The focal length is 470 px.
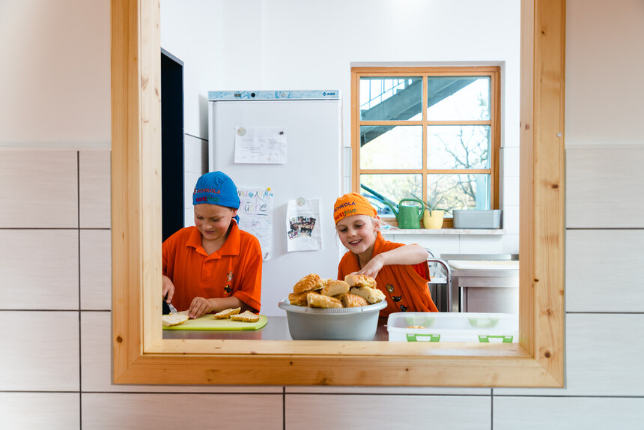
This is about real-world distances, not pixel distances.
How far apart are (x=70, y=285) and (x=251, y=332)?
47 centimetres

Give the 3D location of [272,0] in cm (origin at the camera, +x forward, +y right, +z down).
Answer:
(312, -33, -143)

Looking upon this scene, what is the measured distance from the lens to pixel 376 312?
45.8 inches

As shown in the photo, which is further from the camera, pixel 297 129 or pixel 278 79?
pixel 278 79

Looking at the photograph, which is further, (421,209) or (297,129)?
(421,209)

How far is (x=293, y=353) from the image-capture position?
0.99 meters

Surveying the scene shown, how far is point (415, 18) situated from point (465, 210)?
1319 mm

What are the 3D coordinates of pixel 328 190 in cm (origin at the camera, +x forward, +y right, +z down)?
(249, 3, -13)

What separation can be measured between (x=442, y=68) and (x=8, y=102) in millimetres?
2776

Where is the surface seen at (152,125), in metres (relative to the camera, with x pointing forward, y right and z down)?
(1.03, -0.37, -0.20)

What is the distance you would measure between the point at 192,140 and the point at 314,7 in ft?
4.39

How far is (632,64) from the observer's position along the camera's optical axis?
959 millimetres

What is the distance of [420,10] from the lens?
3.11 metres

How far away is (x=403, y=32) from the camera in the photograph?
3.12 m

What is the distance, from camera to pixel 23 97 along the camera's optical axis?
3.37ft

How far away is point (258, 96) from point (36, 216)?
1626 millimetres

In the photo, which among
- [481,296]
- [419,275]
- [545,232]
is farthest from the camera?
[481,296]

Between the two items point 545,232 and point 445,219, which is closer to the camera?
point 545,232

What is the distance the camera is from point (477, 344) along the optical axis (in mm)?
1030

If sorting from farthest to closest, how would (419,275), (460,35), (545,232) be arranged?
(460,35), (419,275), (545,232)

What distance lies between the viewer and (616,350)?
967mm

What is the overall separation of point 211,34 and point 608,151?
237 cm

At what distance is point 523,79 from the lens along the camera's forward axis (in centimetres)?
103
